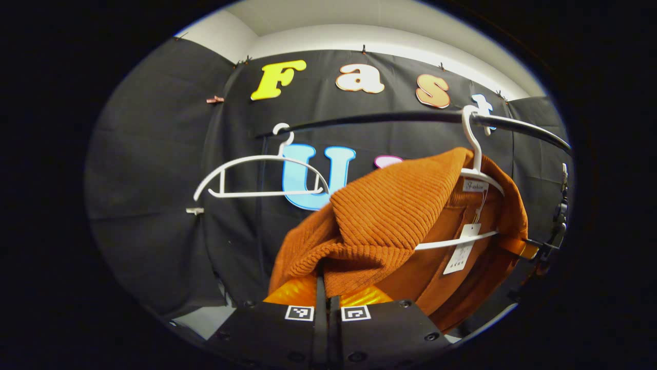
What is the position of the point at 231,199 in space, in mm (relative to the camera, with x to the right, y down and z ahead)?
(-526, 76, 774)

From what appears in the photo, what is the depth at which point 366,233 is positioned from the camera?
0.310 ft

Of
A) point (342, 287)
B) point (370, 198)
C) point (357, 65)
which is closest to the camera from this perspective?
point (342, 287)

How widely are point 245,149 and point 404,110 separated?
805 mm

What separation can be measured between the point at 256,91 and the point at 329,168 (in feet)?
2.18

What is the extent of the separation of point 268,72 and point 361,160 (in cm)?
81.5

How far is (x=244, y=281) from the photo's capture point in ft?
2.65

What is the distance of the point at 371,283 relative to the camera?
87 millimetres

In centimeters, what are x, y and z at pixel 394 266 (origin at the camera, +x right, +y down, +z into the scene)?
(4.1, 5.6, 8.5)

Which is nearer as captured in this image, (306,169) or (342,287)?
(342,287)

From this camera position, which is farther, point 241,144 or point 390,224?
point 241,144

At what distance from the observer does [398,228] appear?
9.0cm

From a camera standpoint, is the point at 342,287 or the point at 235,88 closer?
the point at 342,287

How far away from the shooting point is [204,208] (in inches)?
28.91

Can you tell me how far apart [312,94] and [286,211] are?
649 millimetres

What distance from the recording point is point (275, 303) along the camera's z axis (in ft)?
0.20

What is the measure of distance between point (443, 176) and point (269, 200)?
72.8 centimetres

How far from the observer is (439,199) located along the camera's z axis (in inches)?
3.70

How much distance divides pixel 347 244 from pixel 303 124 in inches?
11.80

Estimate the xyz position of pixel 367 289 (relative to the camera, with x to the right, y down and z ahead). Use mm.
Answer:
(26, 78, 88)

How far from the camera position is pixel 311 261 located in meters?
0.10

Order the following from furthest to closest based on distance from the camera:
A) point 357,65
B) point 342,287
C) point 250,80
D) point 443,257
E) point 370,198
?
point 250,80 > point 357,65 > point 443,257 > point 370,198 > point 342,287

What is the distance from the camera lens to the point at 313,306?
0.226ft
